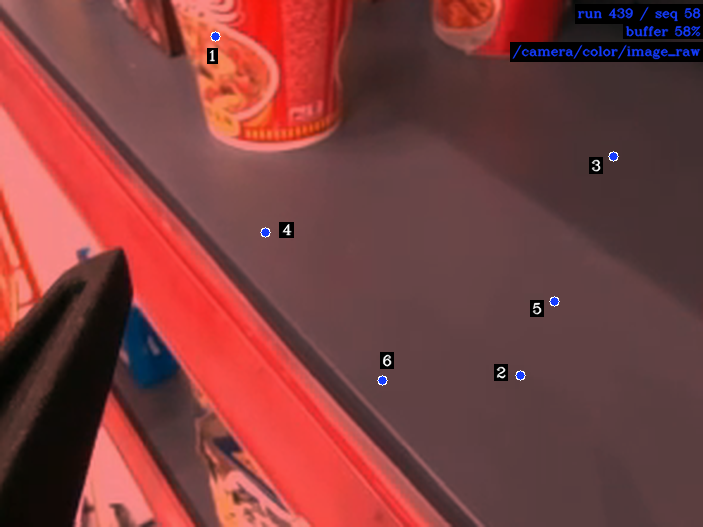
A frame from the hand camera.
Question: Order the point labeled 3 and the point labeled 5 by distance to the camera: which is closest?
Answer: point labeled 5

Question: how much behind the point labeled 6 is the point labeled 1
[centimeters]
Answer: 6.9

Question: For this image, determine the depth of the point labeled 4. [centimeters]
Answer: 34.2

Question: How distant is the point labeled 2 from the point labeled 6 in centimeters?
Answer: 5.0

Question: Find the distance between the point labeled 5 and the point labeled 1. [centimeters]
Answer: 18.5

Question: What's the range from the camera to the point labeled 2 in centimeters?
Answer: 28.0

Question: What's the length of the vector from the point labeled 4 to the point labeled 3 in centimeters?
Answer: 17.1

